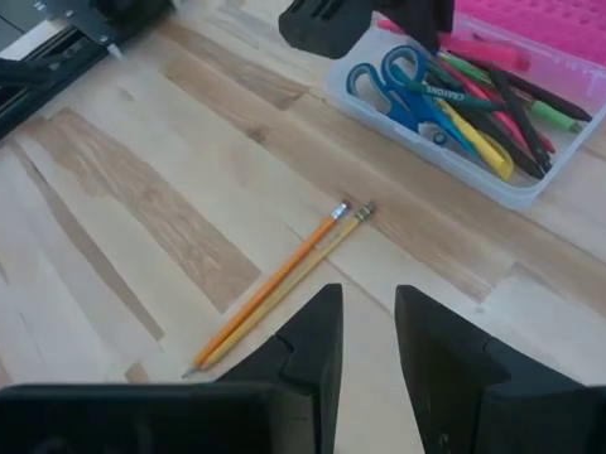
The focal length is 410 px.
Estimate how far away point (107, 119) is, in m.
0.478
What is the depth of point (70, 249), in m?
0.400
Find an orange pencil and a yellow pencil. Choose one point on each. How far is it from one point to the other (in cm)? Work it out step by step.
Orange pencil: pixel (327, 222), depth ≈ 34.7 cm
Yellow pencil: pixel (317, 256), depth ≈ 33.7 cm
Offset across the image ≈ 2.9 cm
Depth offset = 34.7 − 33.7 = 1.0 cm
Straight-line distance = √(offset across the image² + depth offset²) = √(2.9² + 1.0²) = 3.1 cm
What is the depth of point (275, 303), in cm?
32.6
